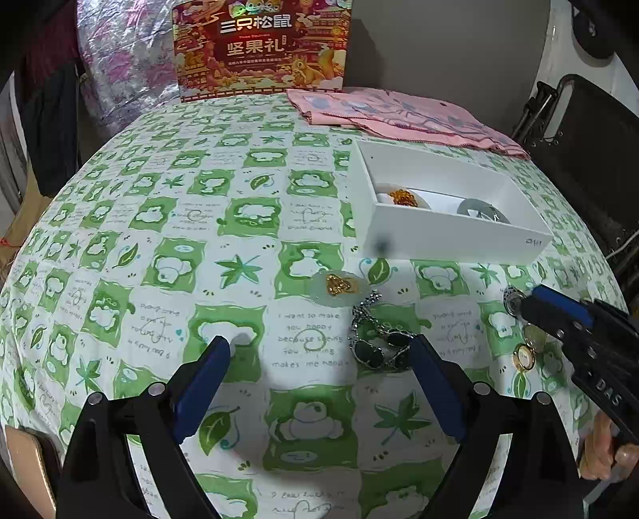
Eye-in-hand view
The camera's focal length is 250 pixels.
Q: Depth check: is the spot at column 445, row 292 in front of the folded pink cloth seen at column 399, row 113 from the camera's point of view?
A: Yes.
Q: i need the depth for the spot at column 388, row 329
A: 135 millimetres.
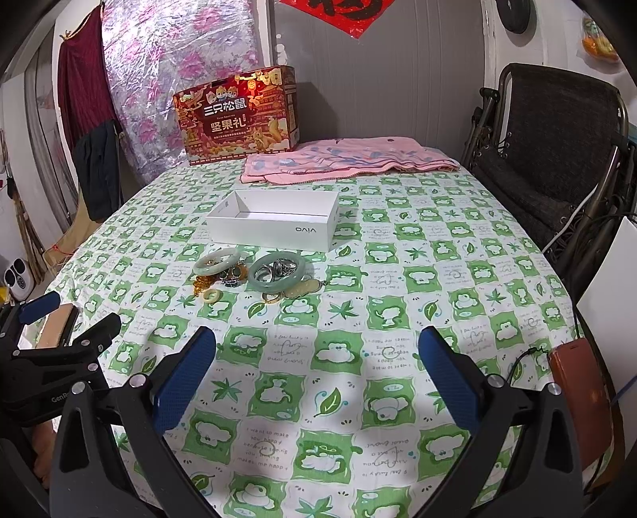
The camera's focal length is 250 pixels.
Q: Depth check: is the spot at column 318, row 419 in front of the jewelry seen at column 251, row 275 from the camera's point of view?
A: Yes.
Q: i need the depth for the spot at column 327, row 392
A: 183 millimetres.
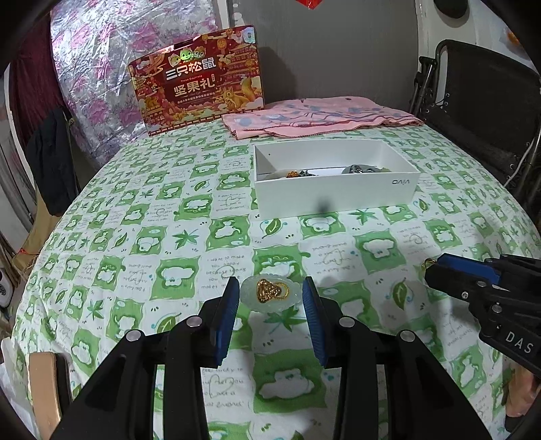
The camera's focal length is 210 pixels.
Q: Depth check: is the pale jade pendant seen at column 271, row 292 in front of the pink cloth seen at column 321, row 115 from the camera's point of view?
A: Yes.
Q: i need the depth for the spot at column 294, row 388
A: 101 millimetres.
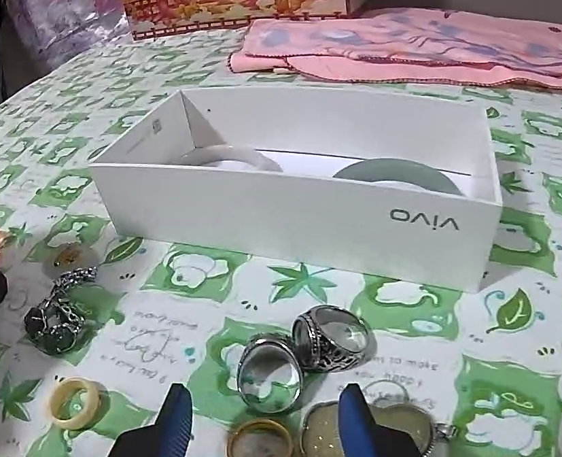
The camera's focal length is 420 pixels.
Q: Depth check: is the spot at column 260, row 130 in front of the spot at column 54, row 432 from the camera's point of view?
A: No.
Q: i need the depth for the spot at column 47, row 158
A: 314 millimetres.
